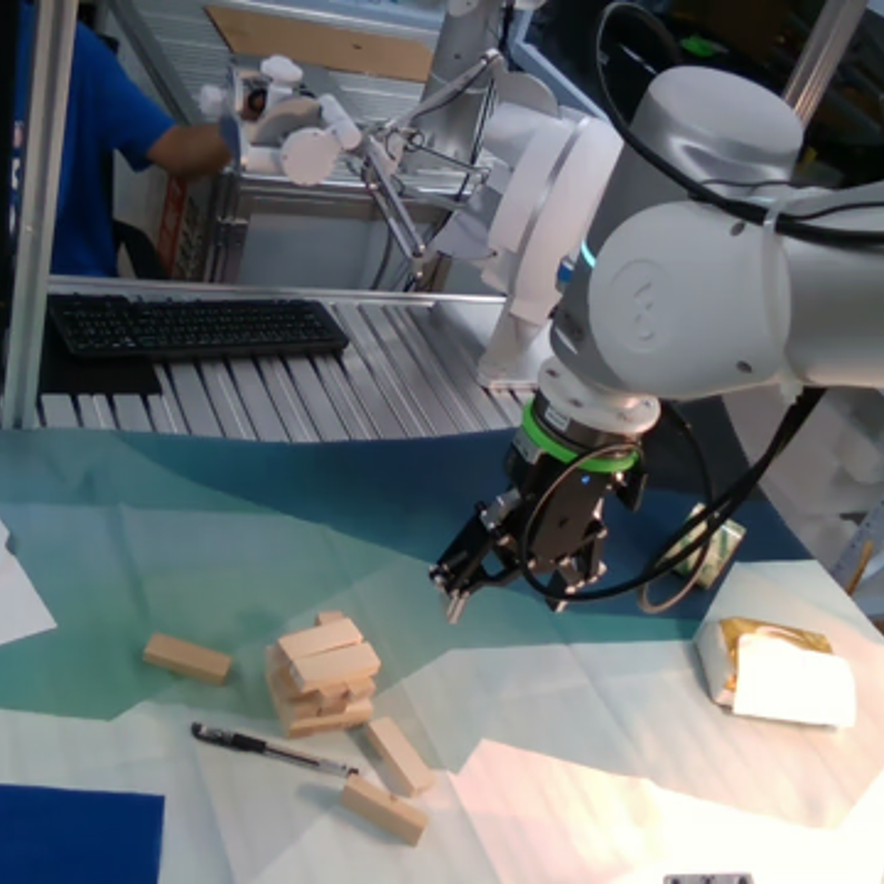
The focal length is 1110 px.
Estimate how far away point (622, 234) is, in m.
0.560
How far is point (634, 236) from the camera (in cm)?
55.3
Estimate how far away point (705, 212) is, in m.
0.534
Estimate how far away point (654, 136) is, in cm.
66.2
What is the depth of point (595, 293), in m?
0.577
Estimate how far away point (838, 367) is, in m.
0.492
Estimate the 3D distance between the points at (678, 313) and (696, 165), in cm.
14.0
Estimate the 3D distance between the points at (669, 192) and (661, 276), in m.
0.133
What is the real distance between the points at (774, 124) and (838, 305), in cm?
19.9
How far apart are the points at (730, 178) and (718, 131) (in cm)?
3.5
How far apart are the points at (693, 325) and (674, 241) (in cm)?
4.2
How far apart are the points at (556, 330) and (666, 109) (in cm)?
16.9
